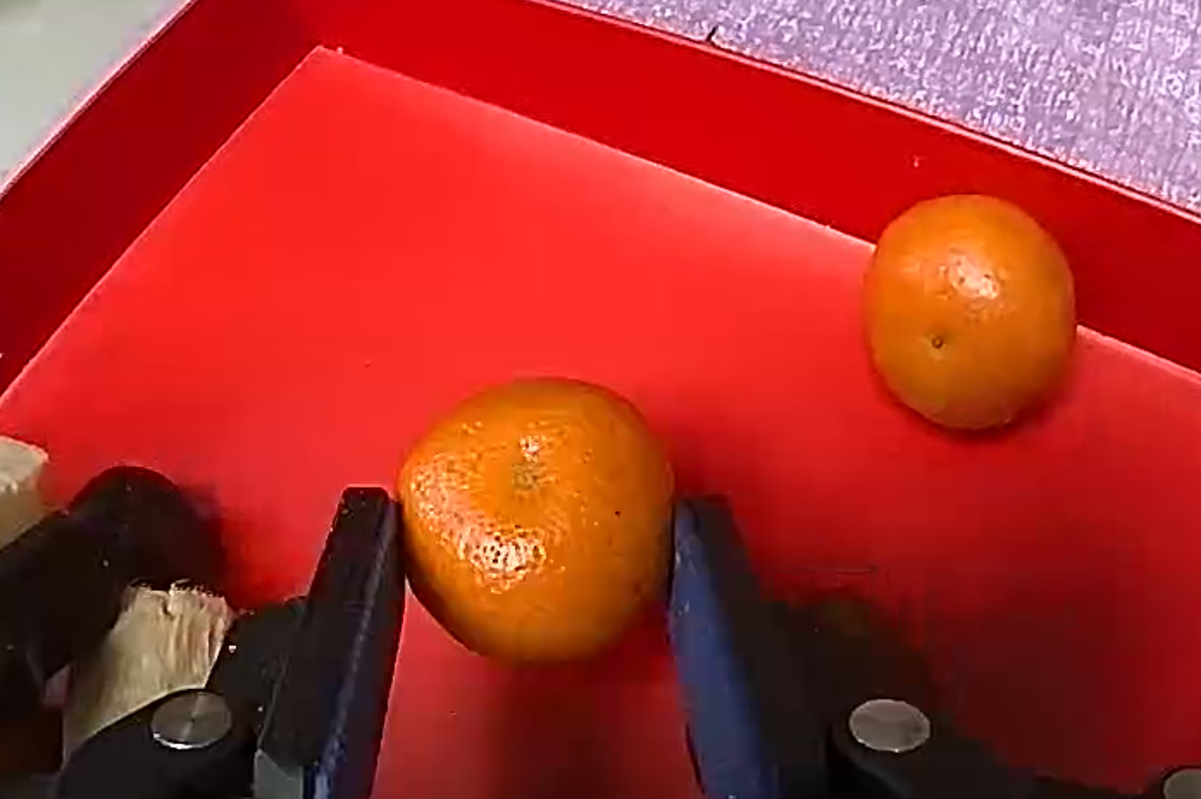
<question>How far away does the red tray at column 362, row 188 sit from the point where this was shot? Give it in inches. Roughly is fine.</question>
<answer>Close to 8 inches.</answer>
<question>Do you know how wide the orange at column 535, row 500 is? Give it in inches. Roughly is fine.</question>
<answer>About 1 inch.</answer>
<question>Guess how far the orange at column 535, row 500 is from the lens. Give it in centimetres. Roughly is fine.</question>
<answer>That's 11 centimetres.</answer>
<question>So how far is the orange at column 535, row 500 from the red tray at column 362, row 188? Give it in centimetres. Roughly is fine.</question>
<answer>approx 11 centimetres</answer>
